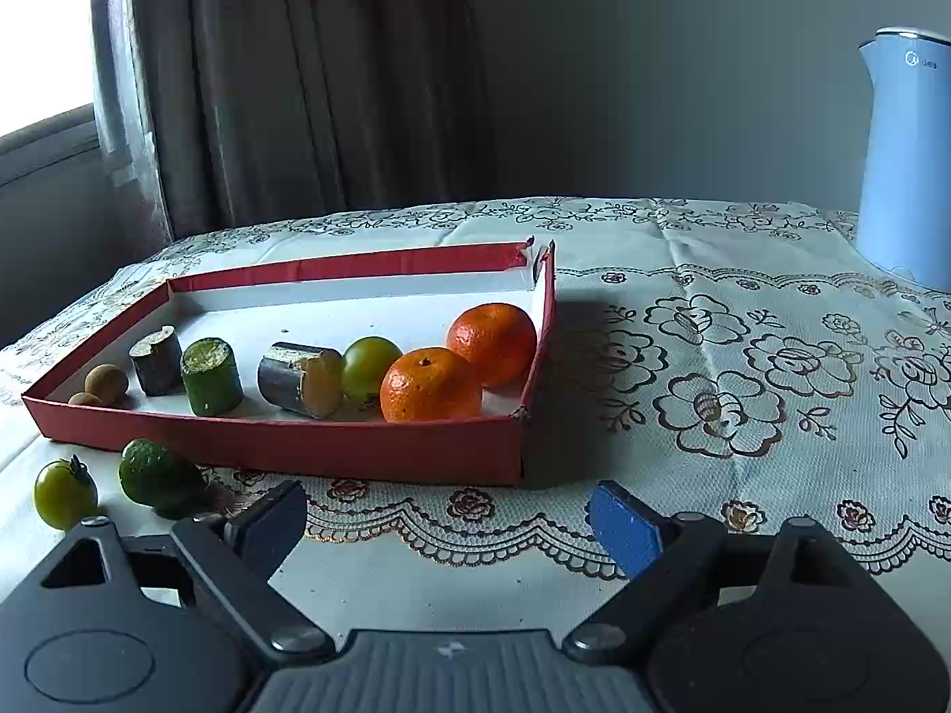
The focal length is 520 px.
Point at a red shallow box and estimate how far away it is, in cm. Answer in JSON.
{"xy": [290, 440], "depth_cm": 20.0}
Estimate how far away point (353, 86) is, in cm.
90.0
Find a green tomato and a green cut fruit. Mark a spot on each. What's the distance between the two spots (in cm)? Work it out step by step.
Green tomato: at (371, 366), depth ≈ 24.1 cm
Green cut fruit: at (160, 477), depth ≈ 19.3 cm
Gap across the image ≈ 10.0 cm
Depth gap = 24.1 − 19.3 = 4.8 cm
Distance = √(gap across the image² + depth gap²) = √(10.0² + 4.8²) = 11.1 cm
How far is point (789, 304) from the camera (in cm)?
29.7
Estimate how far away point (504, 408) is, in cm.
23.6
